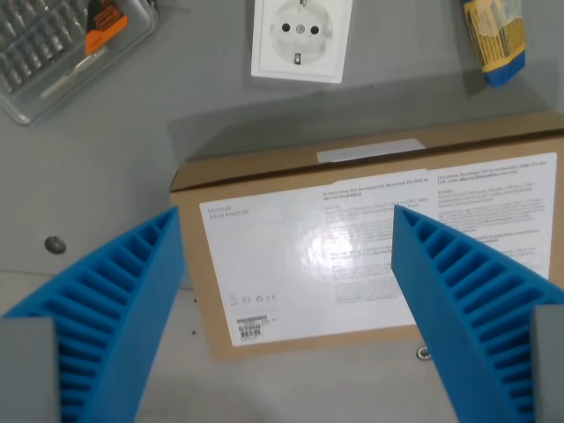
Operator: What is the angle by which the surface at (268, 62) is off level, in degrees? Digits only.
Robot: 7
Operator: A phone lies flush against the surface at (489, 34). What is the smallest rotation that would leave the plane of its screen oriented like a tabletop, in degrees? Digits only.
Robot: 23
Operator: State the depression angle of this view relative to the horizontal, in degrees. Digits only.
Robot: 65
